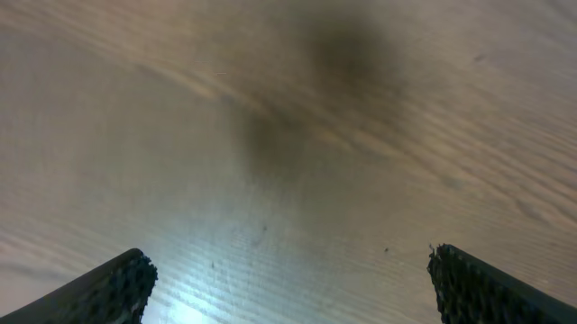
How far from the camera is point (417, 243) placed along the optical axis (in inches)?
10.51

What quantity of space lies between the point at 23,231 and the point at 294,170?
227mm

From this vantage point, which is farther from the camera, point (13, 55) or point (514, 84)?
point (514, 84)

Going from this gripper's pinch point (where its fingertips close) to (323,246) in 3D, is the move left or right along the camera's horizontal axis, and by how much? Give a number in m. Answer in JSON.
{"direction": "right", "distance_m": 0.029}

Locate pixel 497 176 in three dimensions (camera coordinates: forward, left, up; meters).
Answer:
(0.282, -0.200, -0.014)

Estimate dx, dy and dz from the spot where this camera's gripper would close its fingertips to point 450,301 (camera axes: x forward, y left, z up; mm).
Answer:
(-12, -47, -6)

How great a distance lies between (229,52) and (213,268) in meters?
0.192

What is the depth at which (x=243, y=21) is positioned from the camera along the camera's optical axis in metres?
0.272

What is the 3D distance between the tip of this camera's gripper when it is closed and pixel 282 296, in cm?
17.5

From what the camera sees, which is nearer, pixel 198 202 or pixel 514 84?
pixel 198 202

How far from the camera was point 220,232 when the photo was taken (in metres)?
0.250

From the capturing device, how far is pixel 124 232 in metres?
0.242

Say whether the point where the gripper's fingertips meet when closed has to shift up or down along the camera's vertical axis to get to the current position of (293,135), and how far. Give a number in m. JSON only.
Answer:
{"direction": "up", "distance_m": 0.058}

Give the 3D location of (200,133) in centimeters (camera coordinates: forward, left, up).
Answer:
(25.7, 7.9, 2.5)

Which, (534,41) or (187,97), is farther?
(534,41)

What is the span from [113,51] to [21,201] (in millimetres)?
146

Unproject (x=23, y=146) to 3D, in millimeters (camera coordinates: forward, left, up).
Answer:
(241, 222, 13)

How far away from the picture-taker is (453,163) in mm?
279

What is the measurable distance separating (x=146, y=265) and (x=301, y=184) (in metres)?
0.177

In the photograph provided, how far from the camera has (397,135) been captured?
276mm

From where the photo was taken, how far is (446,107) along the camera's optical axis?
0.931 feet

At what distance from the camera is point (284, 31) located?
0.275 meters

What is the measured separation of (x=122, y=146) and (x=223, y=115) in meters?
0.089

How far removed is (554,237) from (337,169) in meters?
0.223

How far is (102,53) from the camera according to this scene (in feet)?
0.838
